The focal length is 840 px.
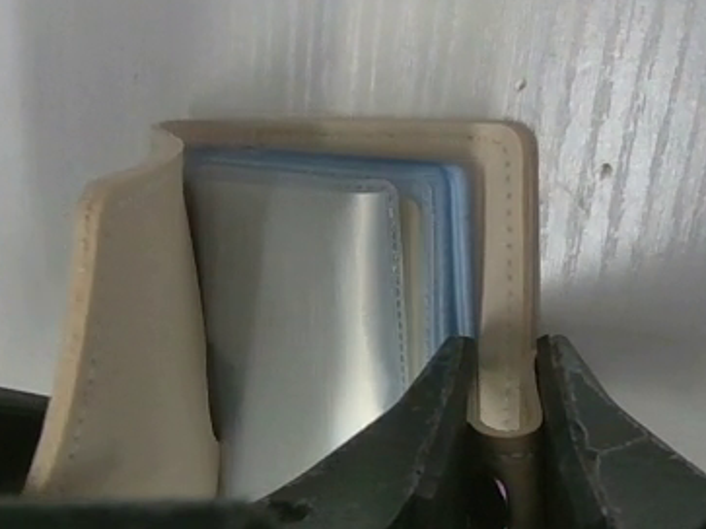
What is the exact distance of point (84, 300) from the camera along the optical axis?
0.153 m

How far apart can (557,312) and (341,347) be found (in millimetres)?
47

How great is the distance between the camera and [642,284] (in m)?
0.137

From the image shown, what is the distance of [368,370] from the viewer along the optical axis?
0.560ft

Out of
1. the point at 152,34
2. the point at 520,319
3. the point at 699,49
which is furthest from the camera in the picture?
the point at 152,34

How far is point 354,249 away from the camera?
0.167 metres

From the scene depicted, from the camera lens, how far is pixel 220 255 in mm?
188

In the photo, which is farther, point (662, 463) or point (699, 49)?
point (699, 49)

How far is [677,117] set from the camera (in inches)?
5.00

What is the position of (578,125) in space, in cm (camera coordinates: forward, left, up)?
(13.8, -3.8, 2.4)

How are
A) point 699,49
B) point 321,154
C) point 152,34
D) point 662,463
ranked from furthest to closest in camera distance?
point 152,34 > point 321,154 > point 699,49 > point 662,463

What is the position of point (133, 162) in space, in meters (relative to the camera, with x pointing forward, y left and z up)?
(0.205, 0.049, 0.024)

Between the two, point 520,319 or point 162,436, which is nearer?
point 520,319

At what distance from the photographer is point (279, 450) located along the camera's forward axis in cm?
18.9

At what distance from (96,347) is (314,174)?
0.050 m

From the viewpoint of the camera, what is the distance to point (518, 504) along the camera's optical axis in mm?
124

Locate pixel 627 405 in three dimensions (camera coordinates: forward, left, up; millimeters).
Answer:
(143, -49, -25)

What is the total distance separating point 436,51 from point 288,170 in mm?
40

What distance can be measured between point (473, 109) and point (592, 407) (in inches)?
2.59

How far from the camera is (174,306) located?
18.1 cm

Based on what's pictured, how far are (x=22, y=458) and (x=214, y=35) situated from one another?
89mm

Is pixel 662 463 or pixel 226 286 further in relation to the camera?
pixel 226 286
